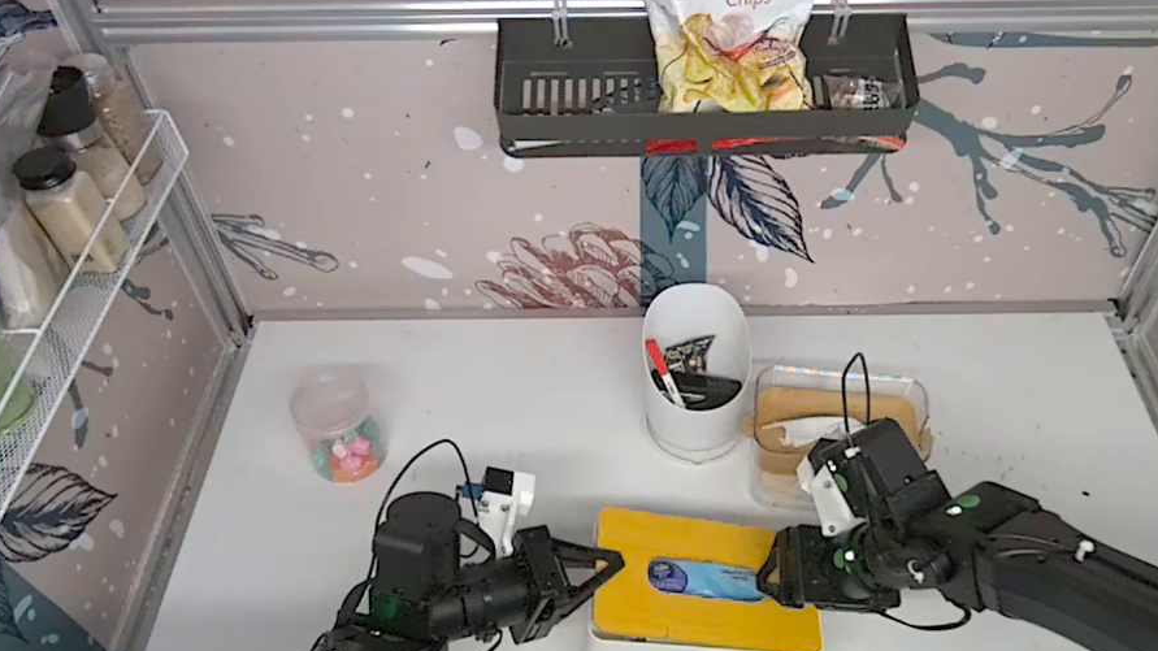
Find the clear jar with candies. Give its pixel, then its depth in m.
(342, 420), 1.006 m
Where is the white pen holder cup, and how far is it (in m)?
(695, 337), 1.054 m
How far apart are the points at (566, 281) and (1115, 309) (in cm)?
73.5
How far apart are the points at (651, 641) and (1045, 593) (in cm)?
37.3
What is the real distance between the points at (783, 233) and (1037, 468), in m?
0.421
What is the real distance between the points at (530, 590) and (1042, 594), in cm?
39.1
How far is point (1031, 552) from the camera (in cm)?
59.4
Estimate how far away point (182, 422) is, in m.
1.167
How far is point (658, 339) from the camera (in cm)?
103.4
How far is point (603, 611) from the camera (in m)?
0.830
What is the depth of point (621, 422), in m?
1.123
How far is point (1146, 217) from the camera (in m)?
1.207
